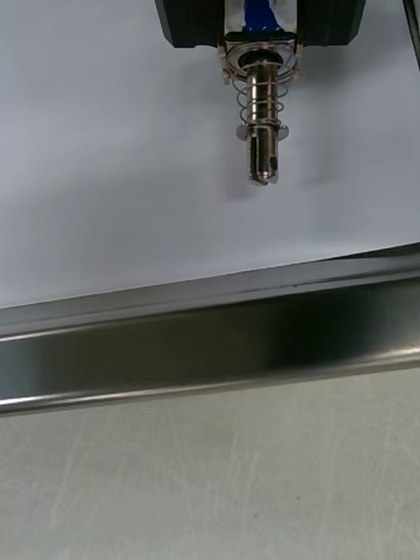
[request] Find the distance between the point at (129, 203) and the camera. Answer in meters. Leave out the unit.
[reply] 0.110
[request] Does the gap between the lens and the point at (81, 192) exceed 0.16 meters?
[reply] No.
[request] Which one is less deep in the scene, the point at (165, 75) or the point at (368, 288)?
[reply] point at (368, 288)
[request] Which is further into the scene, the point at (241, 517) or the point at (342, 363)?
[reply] point at (241, 517)
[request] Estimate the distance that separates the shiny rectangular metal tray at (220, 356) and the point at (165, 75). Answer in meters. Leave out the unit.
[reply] 0.075
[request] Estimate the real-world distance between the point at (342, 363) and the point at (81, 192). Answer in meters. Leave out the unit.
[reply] 0.074
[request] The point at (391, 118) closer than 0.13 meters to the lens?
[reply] Yes.
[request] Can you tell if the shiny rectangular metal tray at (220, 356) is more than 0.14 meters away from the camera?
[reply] No.
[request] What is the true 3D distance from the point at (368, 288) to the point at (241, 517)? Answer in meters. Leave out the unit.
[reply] 0.053
